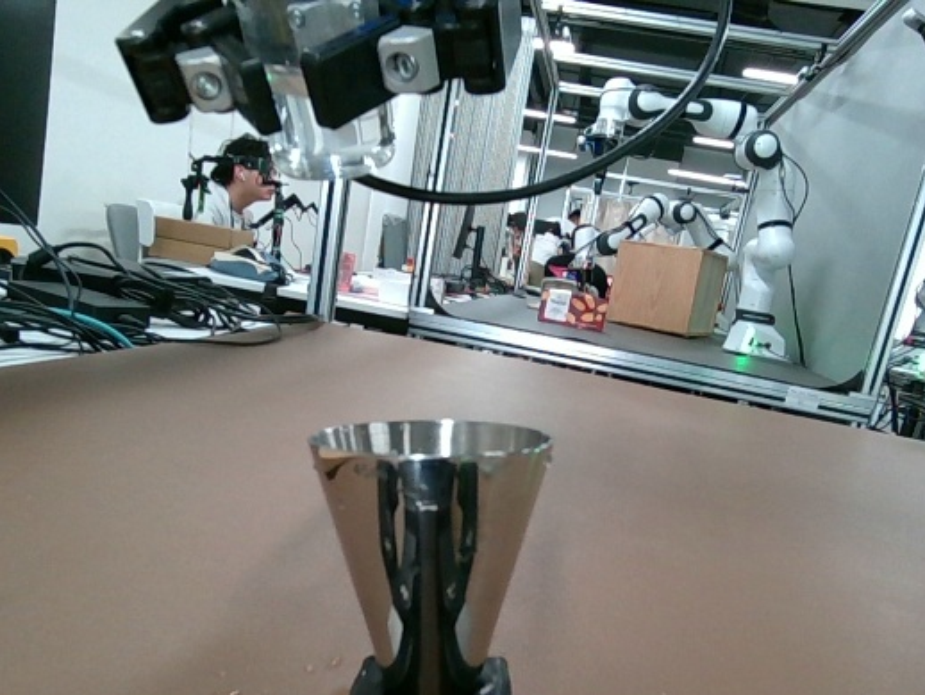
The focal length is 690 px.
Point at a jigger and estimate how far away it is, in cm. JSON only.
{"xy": [429, 499], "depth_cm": 11.0}
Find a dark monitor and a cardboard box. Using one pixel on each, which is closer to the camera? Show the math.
Dark monitor: pixel (13, 31), depth ≈ 88.5 cm
Cardboard box: pixel (668, 286), depth ≈ 265.7 cm
Comparison: 88.5 < 265.7
Closer to the camera: dark monitor
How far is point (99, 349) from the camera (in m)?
0.762
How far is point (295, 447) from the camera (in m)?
0.528
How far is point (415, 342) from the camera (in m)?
1.250
